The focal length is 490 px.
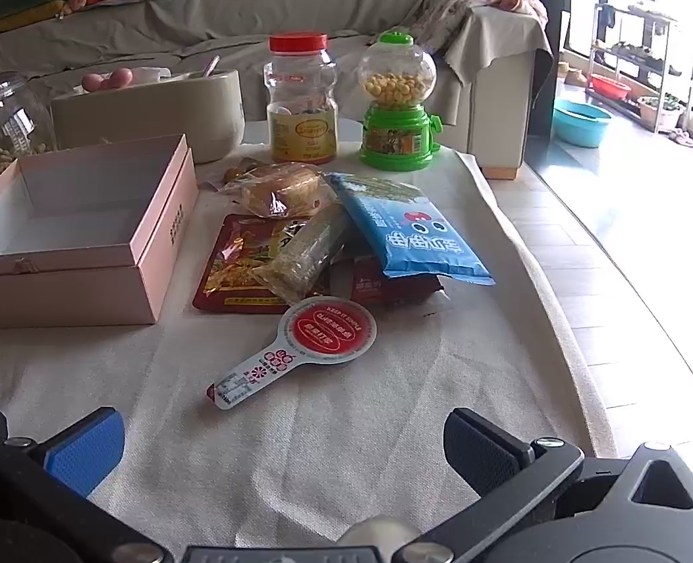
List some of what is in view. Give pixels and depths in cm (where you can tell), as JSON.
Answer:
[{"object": "table", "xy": [527, 271], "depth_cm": 35.9}, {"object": "pink box", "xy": [65, 251]}, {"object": "lollipop", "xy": [302, 346], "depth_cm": 29.3}]

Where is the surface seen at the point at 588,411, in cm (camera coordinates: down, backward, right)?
(7.4, -25.7, 14.4)

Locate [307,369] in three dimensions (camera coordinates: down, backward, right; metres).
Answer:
(0.054, -0.297, -0.024)

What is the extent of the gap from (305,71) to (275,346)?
0.33 metres

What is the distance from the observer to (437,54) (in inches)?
62.02

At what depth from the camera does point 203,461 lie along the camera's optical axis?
0.24 m

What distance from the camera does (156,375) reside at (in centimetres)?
28.8

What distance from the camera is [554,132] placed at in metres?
2.31

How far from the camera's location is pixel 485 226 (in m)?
0.43

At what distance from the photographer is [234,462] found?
9.44 inches

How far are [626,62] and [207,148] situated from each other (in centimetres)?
368.5

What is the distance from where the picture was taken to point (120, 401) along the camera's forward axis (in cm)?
26.9

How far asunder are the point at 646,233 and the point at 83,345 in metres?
1.82

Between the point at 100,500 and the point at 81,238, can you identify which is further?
the point at 81,238

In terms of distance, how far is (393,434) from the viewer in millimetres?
257

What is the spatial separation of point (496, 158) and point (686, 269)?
821mm

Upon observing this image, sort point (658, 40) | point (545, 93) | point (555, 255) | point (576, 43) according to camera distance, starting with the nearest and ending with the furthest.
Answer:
point (555, 255) → point (545, 93) → point (658, 40) → point (576, 43)

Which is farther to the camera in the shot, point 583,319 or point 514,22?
point 514,22
